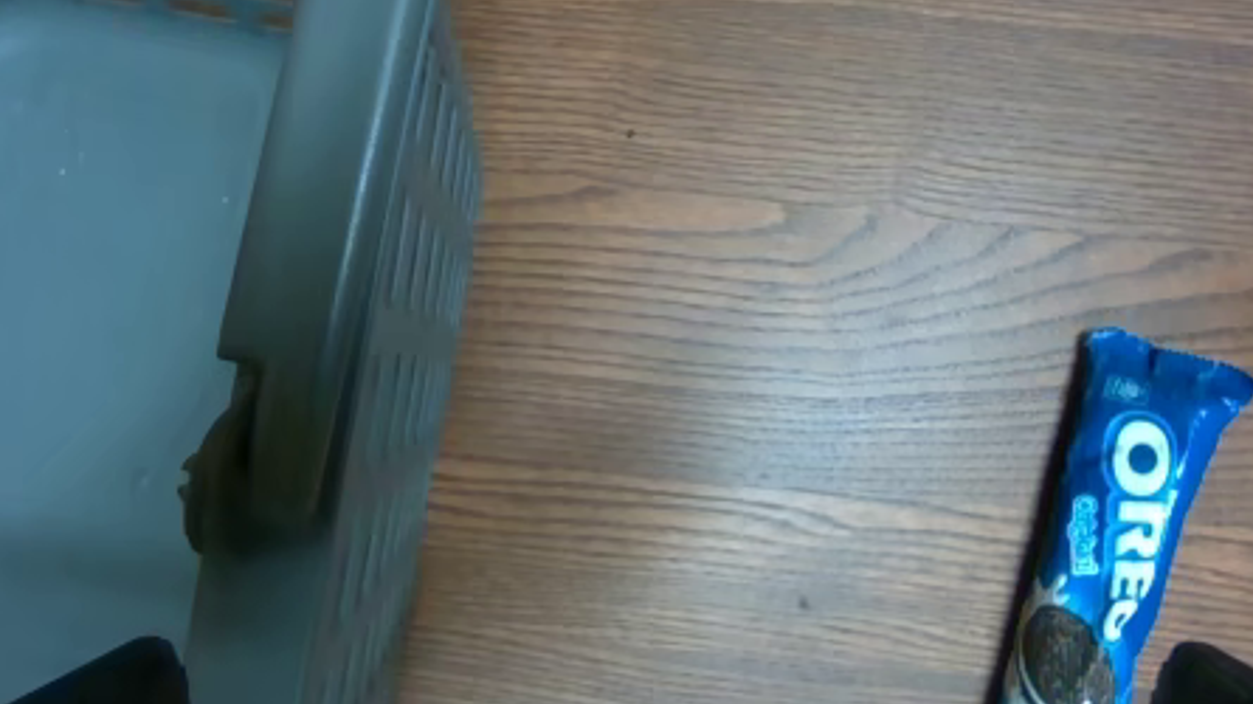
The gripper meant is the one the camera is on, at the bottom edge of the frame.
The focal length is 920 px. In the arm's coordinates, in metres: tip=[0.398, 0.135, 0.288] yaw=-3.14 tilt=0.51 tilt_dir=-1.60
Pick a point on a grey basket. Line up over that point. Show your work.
Grey basket: pixel (43, 235)
Where the gripper would land: (642, 483)
Gap right in the image ≈ -0.257 m
Gap up in the image ≈ 0.102 m
Image right, in the arm's axes = (cos(yaw), sin(yaw)) = (cos(-3.14), sin(-3.14)) = (-1.000, -0.002)
Image up, in the arm's axes = (-sin(yaw), cos(yaw)) = (0.002, -1.000)
Move = gap right × image right + gap up × image up = -0.257 × (-1.000, -0.002) + 0.102 × (0.002, -1.000) = (0.257, -0.101) m
Goal = tip + move = (0.398, 0.135) + (0.257, -0.101) = (0.655, 0.034) m
Distance to move = √(0.257² + (-0.101)²) = 0.276 m
Lined up already (within 0.02 m)? 0.276 ≥ 0.02, so no
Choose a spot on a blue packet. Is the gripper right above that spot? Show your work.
Blue packet: pixel (1164, 404)
Where the gripper would land: (642, 483)
Gap right in the image ≈ 0.208 m
Gap up in the image ≈ 0.037 m
Image right, in the arm's axes = (cos(yaw), sin(yaw)) = (cos(-3.14), sin(-3.14)) = (-1.000, -0.002)
Image up, in the arm's axes = (-sin(yaw), cos(yaw)) = (0.002, -1.000)
Move = gap right × image right + gap up × image up = 0.208 × (-1.000, -0.002) + 0.037 × (0.002, -1.000) = (-0.208, -0.037) m
Goal = tip + move = (0.398, 0.135) + (-0.208, -0.037) = (0.190, 0.098) m
Distance to move = √((-0.208)² + (-0.037)²) = 0.211 m
Lined up (within 0.02 m)? 0.211 ≥ 0.02, so no
